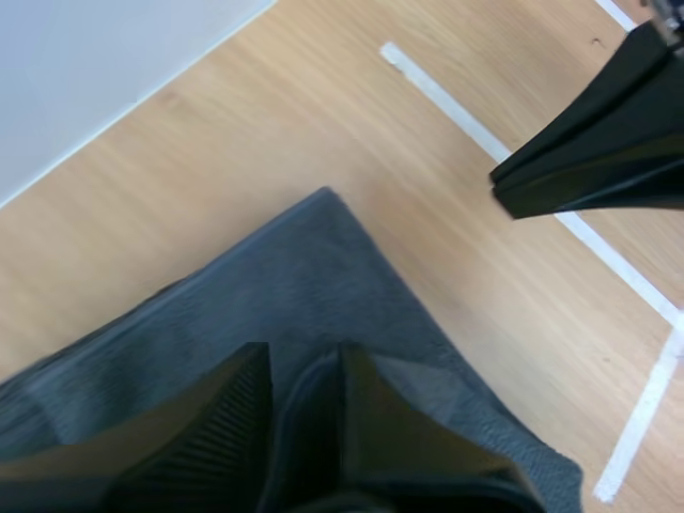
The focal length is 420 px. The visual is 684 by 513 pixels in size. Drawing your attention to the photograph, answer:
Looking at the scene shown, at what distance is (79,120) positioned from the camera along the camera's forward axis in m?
0.181

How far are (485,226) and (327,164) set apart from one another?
0.307 ft

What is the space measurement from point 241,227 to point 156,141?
0.056 meters

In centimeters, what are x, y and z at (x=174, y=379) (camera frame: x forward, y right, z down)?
(16.1, -6.8, 4.8)

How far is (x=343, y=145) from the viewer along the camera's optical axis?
8.63 inches

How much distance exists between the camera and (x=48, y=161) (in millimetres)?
177

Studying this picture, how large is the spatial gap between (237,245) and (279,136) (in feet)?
0.209

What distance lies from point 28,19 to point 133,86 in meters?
0.044

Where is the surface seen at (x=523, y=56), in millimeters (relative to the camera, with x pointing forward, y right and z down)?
(266, 112, -129)

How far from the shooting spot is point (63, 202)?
17.8cm

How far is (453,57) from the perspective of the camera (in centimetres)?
25.1

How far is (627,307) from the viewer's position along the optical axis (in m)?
0.244

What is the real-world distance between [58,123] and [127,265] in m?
0.068

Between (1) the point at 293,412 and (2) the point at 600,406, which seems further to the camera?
(2) the point at 600,406

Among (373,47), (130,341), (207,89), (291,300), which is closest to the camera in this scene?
(130,341)

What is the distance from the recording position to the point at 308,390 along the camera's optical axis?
172 millimetres

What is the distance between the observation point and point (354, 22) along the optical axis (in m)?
0.238

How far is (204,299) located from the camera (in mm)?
171

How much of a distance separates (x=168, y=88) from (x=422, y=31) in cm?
15.1

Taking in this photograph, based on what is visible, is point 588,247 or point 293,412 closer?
point 293,412

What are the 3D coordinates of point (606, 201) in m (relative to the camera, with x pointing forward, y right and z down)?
(0.143, 0.089, -0.019)

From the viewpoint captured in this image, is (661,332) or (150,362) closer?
(150,362)

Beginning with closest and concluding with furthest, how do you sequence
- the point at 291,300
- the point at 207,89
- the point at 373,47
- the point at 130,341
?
the point at 130,341 < the point at 291,300 < the point at 207,89 < the point at 373,47
